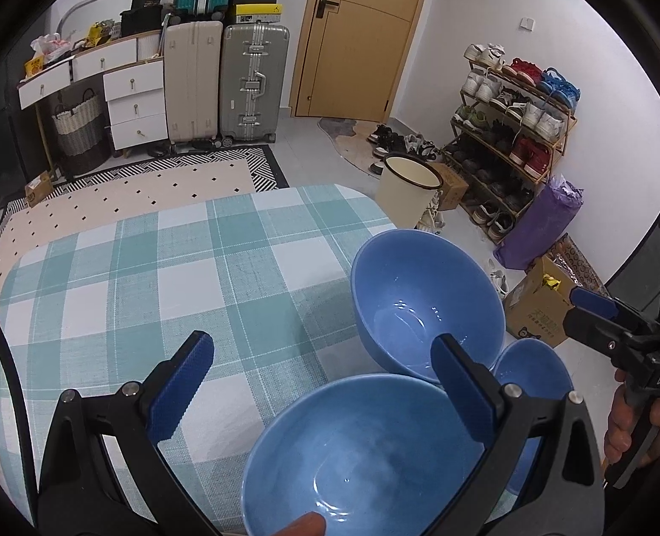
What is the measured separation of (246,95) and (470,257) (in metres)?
1.658

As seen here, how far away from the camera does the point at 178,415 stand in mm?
68

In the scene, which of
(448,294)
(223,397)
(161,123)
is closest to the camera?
(223,397)

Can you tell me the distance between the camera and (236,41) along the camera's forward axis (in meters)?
1.001

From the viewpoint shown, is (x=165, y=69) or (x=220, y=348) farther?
(x=165, y=69)

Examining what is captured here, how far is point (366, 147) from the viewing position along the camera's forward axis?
2.014 m

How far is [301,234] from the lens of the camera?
42.2cm

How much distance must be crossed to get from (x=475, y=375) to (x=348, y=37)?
2.631 meters

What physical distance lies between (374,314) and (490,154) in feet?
6.131

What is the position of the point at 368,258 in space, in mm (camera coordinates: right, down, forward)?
(43, -10, 290)

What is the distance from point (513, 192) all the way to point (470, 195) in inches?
14.28

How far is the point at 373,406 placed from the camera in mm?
207

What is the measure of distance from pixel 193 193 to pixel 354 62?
1.955 metres

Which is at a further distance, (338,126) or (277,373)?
(338,126)

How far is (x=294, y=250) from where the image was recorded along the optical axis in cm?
39.6

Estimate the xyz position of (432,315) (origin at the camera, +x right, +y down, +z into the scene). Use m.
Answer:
(0.142, 0.067, 0.339)

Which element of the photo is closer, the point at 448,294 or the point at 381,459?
the point at 381,459

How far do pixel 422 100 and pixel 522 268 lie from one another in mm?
1886

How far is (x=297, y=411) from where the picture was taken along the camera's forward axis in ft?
0.552

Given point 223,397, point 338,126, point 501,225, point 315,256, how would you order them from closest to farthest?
point 223,397 < point 315,256 < point 501,225 < point 338,126

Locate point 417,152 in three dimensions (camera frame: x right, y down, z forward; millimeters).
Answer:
(758, -976, 1988)

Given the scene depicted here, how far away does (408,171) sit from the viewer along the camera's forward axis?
120.8 cm

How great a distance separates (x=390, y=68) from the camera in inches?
80.25
